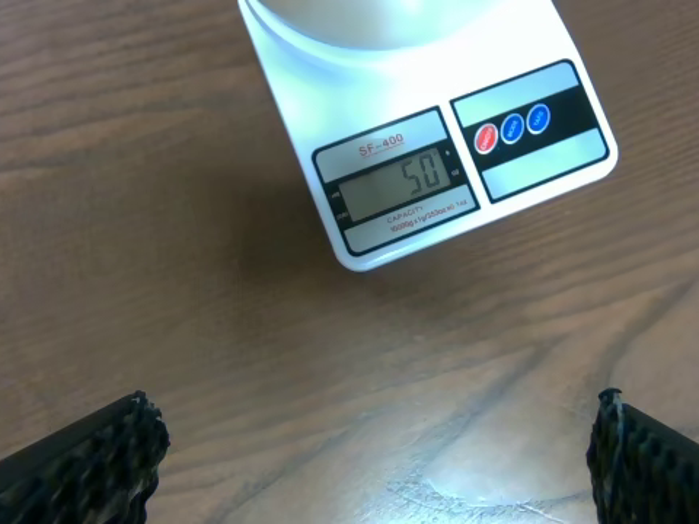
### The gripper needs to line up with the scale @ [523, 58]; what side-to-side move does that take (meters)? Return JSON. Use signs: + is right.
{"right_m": 0.074}

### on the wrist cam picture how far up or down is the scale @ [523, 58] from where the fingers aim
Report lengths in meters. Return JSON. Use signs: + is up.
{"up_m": 0.060}

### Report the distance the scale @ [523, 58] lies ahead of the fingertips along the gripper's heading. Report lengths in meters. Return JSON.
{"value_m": 0.190}

